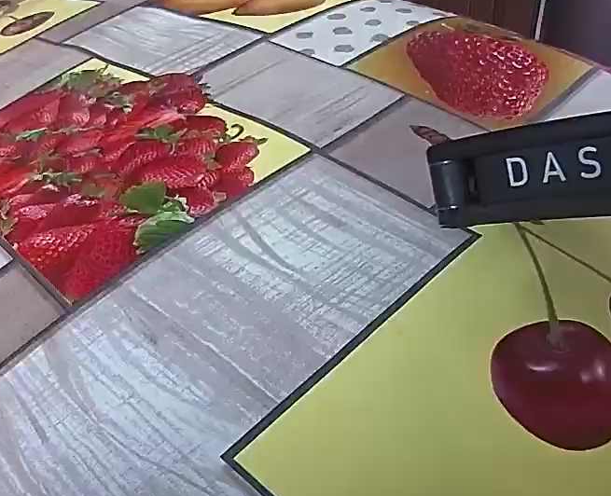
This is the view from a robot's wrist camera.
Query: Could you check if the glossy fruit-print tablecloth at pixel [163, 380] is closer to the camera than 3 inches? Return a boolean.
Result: False
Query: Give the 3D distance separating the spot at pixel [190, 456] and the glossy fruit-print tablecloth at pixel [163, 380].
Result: 0.9 inches.
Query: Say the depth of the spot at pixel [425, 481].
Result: 4.5 inches.
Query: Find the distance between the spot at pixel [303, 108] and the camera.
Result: 9.0 inches.
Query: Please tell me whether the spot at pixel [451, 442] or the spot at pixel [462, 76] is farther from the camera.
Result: The spot at pixel [462, 76].
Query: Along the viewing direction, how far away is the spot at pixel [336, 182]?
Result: 7.6 inches.
